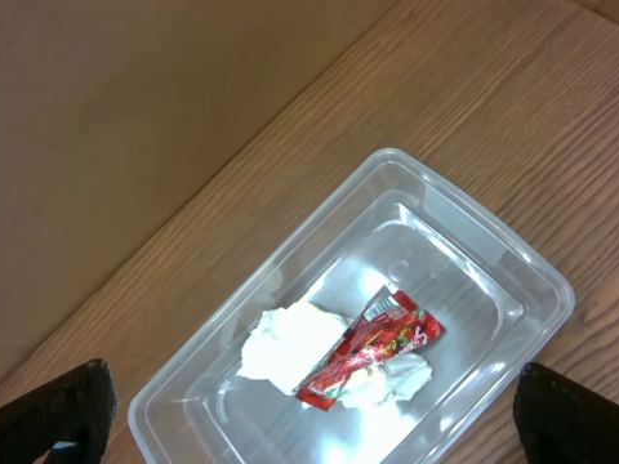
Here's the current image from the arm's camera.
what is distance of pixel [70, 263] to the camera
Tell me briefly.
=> Around 44.9 centimeters.
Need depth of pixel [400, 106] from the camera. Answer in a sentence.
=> That's 47.3 centimeters.
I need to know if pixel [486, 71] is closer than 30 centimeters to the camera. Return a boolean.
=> false
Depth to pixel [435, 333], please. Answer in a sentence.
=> The depth is 36.6 centimeters.
